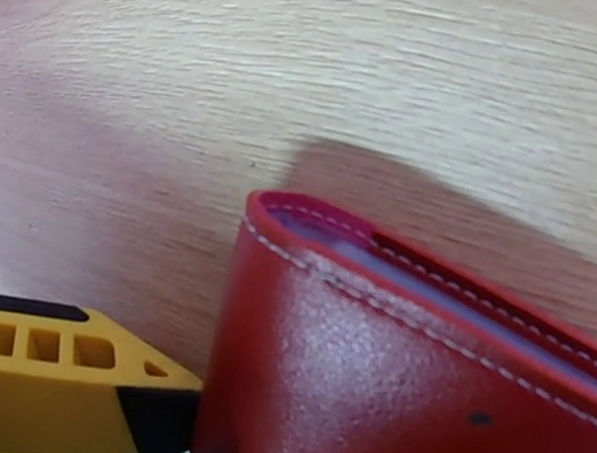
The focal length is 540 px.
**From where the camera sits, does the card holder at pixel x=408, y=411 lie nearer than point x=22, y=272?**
Yes.

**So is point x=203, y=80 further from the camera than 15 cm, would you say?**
No.

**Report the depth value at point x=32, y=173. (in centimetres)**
13.8

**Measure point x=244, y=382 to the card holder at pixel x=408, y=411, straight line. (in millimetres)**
31

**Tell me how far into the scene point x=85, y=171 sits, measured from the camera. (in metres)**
0.125

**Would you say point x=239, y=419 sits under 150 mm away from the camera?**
Yes.

